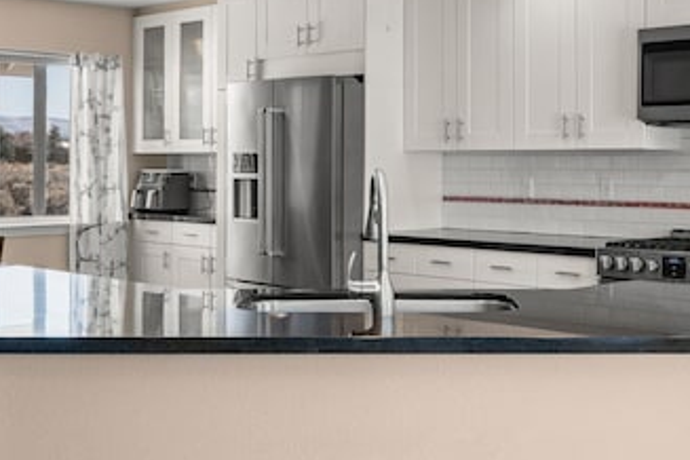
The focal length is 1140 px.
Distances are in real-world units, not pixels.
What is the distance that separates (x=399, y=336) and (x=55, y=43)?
5788 mm

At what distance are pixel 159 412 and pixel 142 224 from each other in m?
5.37

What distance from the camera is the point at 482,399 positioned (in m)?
2.53

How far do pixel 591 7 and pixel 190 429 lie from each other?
3349 mm

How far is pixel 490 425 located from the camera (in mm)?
2537

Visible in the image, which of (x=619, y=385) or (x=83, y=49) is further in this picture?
(x=83, y=49)

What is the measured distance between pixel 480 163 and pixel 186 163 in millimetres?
2559

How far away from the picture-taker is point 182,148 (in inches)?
299

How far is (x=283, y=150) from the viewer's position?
6.20m

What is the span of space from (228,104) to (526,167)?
179 cm

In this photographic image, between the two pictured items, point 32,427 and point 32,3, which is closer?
point 32,427

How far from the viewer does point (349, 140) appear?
5.95m

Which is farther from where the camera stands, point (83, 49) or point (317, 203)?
point (83, 49)

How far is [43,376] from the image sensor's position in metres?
2.58

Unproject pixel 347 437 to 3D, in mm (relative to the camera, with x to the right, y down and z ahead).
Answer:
(5, 457, 2554)

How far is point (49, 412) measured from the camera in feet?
8.47

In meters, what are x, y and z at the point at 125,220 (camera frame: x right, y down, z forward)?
(-1.52, -0.07, 7.95)

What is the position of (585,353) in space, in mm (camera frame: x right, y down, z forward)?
(493, 252, 2349)

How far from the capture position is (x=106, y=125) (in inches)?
305

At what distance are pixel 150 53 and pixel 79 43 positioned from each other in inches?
19.1

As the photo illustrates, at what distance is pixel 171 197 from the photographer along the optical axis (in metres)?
7.59

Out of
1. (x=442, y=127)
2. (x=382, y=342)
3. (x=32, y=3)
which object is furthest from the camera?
(x=32, y=3)

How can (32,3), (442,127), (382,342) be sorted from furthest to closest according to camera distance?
(32,3) > (442,127) > (382,342)
